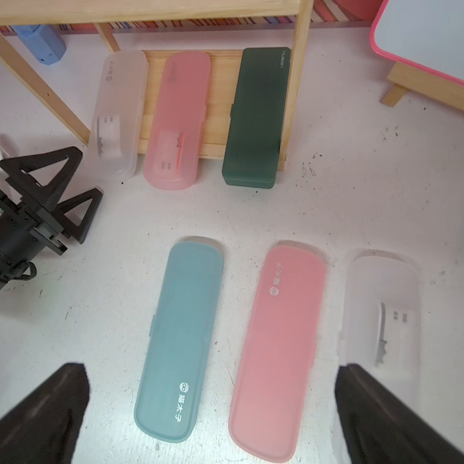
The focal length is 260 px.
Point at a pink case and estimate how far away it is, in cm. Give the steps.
Location: (278, 355)
Opposite edges: (244, 346), (312, 360)
Apparent size = √((312 − 244)² + (360 − 346)²) = 69 px
True size ≈ 7.9 cm
Distance = focal length × true size ÷ apparent size = 260 × 7.9 ÷ 69 = 29.8 cm
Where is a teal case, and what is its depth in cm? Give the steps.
Location: (167, 403)
Opposite edges: (150, 336), (209, 346)
Apparent size = √((209 − 150)² + (346 − 336)²) = 60 px
True size ≈ 7.4 cm
Distance = focal length × true size ÷ apparent size = 260 × 7.4 ÷ 60 = 32.1 cm
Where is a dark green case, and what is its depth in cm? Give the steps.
Location: (257, 110)
Opposite edges: (247, 186), (268, 48)
Apparent size = √((268 − 247)² + (186 − 48)²) = 140 px
True size ≈ 19.8 cm
Distance = focal length × true size ÷ apparent size = 260 × 19.8 ÷ 140 = 36.8 cm
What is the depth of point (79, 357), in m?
0.35
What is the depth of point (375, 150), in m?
0.36
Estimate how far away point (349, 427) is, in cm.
8.0
